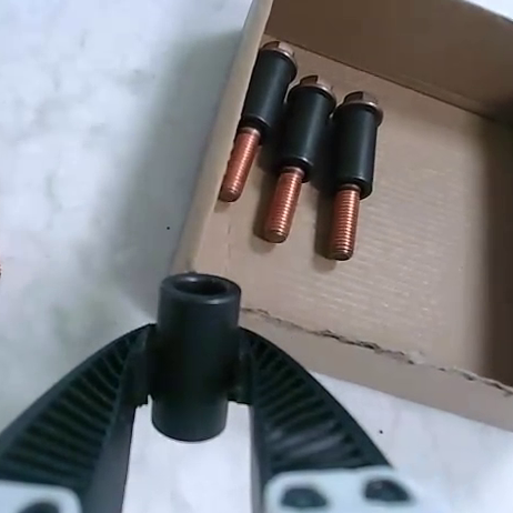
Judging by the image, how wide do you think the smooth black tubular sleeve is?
~2 cm.
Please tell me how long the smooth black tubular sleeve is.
~4 cm.
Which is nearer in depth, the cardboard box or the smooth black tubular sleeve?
The smooth black tubular sleeve.
